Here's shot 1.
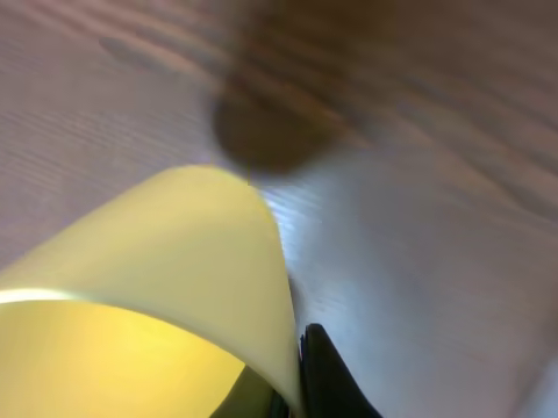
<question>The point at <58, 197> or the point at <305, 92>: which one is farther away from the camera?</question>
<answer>the point at <58, 197></answer>
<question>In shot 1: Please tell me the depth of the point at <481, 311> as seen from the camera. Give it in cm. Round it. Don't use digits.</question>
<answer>twenty-one centimetres</answer>
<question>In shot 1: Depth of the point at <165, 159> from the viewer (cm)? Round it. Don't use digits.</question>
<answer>twenty centimetres</answer>
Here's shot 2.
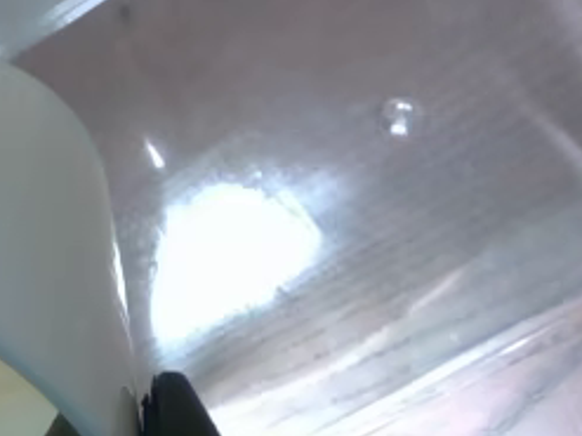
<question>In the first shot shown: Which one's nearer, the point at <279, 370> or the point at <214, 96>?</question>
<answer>the point at <279, 370></answer>
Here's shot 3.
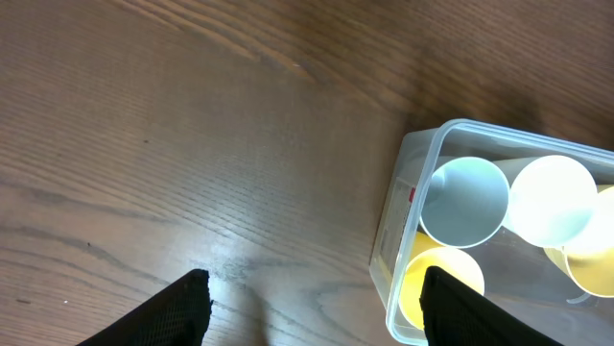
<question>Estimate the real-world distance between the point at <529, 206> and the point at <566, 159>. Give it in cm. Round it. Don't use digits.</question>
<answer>five centimetres</answer>
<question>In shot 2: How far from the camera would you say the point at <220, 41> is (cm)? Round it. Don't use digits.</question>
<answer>twenty-three centimetres</answer>
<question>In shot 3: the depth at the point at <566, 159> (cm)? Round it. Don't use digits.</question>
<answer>twenty-five centimetres</answer>
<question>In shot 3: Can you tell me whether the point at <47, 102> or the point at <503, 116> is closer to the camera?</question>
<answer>the point at <47, 102></answer>
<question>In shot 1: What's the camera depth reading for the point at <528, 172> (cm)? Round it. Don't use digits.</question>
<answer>eighteen centimetres</answer>
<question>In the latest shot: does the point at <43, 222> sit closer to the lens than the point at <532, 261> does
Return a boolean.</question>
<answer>true</answer>
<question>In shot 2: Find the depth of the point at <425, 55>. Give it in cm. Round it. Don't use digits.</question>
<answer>twenty-four centimetres</answer>
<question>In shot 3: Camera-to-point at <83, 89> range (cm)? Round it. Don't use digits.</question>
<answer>twenty-nine centimetres</answer>
